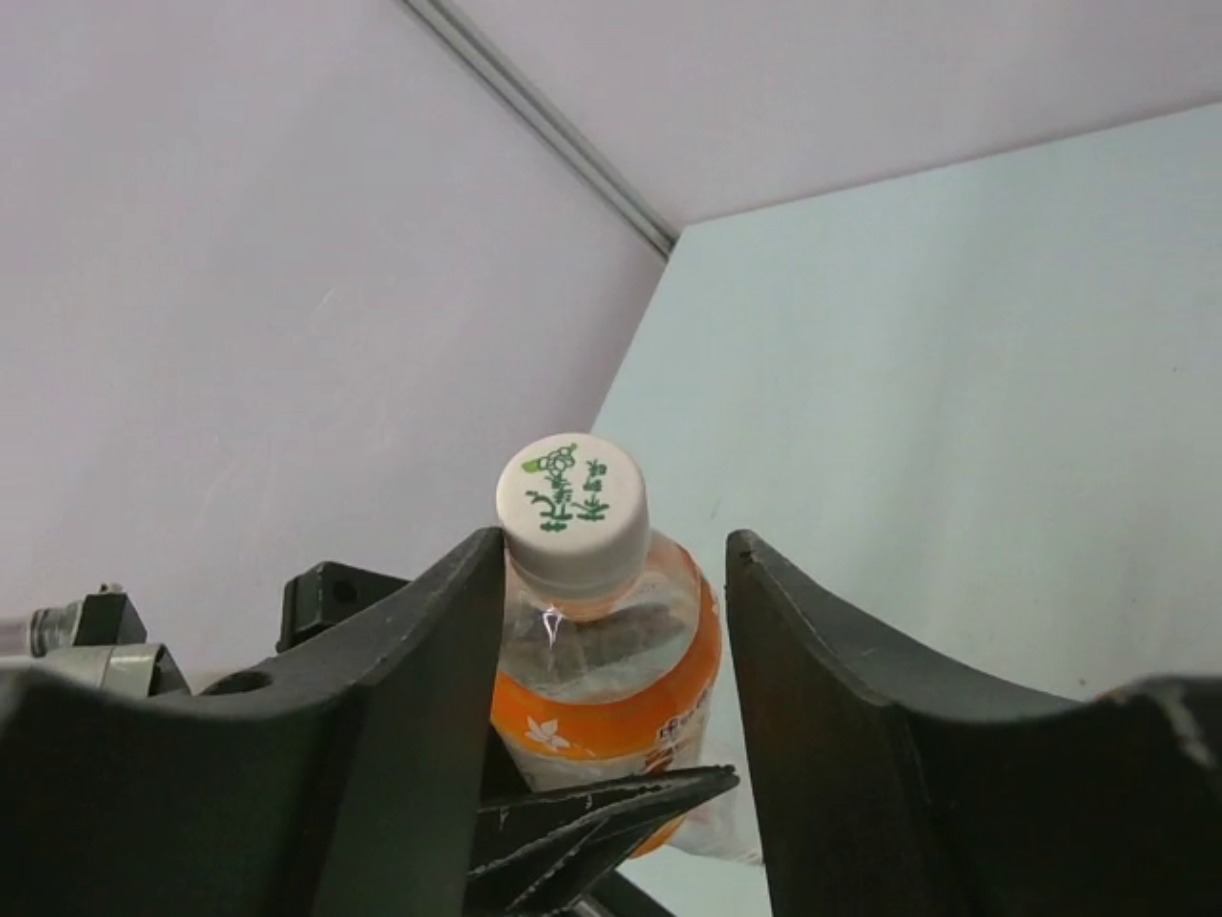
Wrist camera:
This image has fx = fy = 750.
A gripper closing on the white cap at 569,491 needs an opening of about 0.03 m.
Ranking the white cap at 569,491 and the bottle at 613,625 by depth, the farther comes out as the bottle.
